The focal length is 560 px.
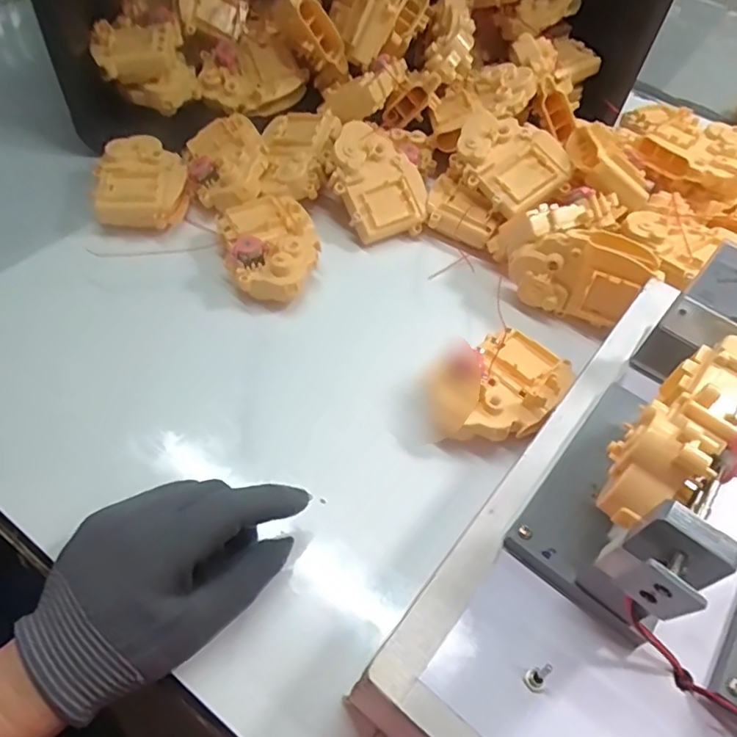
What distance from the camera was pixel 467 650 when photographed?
233 mm

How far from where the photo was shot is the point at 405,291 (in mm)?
450

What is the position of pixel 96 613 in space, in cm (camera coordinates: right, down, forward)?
(-12.2, 11.0, 25.1)

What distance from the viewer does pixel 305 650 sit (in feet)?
0.958

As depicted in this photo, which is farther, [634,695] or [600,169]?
[600,169]

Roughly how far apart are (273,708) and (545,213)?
368 millimetres

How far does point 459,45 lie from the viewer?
497mm

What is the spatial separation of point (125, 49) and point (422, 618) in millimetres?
512

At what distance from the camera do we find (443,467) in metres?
0.358

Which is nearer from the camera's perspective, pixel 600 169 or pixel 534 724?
pixel 534 724

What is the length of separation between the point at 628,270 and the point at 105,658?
0.389 meters

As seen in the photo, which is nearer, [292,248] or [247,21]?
[292,248]

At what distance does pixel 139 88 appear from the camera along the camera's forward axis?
1.621 ft

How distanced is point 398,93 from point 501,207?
0.160 m

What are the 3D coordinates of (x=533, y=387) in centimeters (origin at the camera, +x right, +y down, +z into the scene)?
(10.8, 1.2, 36.7)

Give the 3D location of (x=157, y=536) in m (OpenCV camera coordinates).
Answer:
(-0.100, 0.079, 0.264)

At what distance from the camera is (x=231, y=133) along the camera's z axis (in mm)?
481

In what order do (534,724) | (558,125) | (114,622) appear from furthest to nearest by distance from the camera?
(558,125) > (114,622) > (534,724)

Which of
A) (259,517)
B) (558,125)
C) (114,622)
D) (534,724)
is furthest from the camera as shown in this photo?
(558,125)

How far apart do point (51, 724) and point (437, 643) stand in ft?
0.580

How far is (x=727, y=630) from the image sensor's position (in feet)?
0.814

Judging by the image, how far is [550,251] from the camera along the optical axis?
16.24 inches

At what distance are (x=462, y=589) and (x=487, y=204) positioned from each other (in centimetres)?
33.3
